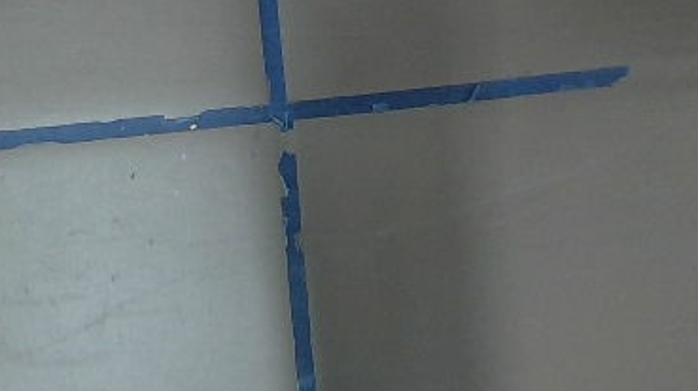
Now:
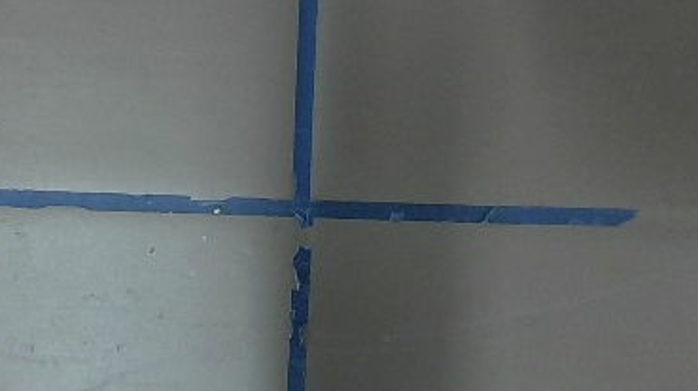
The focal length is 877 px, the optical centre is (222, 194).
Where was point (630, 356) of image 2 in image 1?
[638, 218]
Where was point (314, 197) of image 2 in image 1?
[291, 99]
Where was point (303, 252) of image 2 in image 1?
[287, 157]
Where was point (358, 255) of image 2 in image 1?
[344, 153]
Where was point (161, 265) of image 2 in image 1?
[144, 189]
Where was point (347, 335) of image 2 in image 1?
[343, 235]
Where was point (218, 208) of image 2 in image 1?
[194, 124]
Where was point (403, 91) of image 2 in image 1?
out of view
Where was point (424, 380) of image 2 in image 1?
[428, 271]
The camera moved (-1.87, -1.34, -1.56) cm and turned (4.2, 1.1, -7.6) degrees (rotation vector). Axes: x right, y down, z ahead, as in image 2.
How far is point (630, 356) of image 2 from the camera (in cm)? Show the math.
Match in image 1: (638, 218)
Lens distortion: small
With the camera's turn undone = (638, 218) rotated by (-4.2, -1.1, 7.6) degrees = (609, 336)
Parallax in x = 609 - 630 = -21 px
Pixels from centre = 609 - 222 = 387 px
Depth = (focal length · move right - pixels from centre · move ahead) / parallax = (877 · (-1.87) - 387 · (-1.56)) / (-21) = (-1639.99 - (-603.72)) / (-21) = -1036.27 / (-21) = 49.3 cm
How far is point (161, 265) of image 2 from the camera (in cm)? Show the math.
Match in image 1: (144, 189)
Lens distortion: small
With the camera's turn undone = (144, 189) rotated by (-4.2, -1.1, 7.6) degrees = (124, 242)
Parallax in x = 124 - 161 = -37 px
Pixels from centre = 124 - 222 = -98 px
Depth = (focal length · move right - pixels from centre · move ahead) / parallax = (877 · (-1.87) - (-98) · (-1.56)) / (-37) = (-1639.99 - 152.88) / (-37) = -1792.87 / (-37) = 48.5 cm
